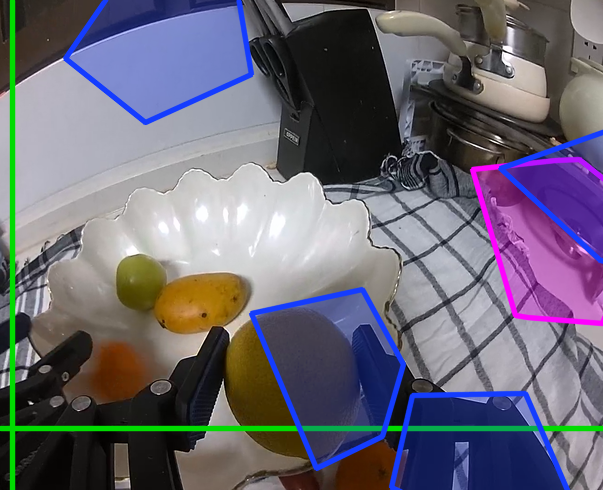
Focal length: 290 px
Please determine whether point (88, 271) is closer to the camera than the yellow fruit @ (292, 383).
No.
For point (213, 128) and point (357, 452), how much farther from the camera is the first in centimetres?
24.3
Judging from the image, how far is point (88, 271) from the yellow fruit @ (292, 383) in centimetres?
24.2
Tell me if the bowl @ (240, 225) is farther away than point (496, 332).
Yes.
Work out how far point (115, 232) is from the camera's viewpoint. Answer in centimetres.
24.5
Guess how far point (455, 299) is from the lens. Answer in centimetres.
23.7
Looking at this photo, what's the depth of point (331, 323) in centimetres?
10.2
